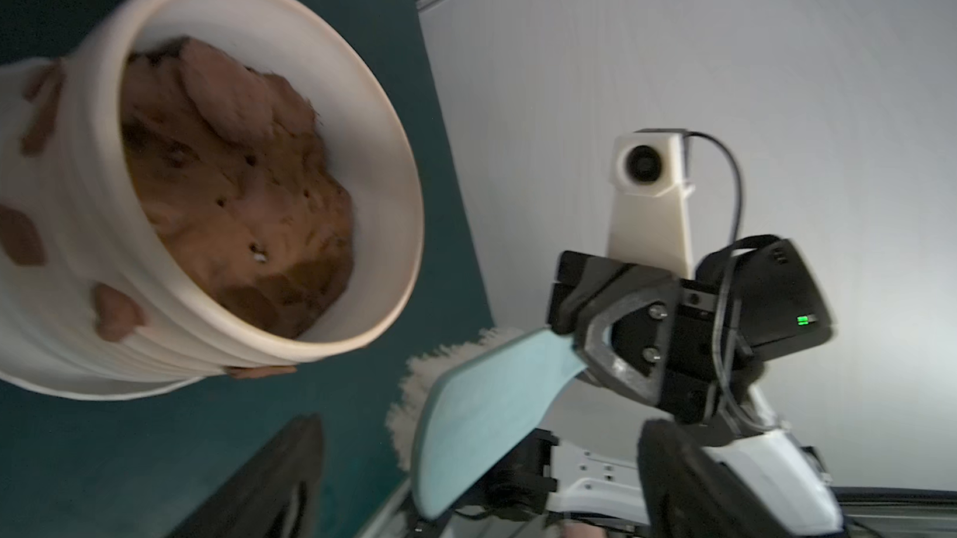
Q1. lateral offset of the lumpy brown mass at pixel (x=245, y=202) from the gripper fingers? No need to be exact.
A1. Left by 14 cm

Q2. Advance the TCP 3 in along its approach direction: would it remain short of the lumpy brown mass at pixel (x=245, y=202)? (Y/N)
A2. Y

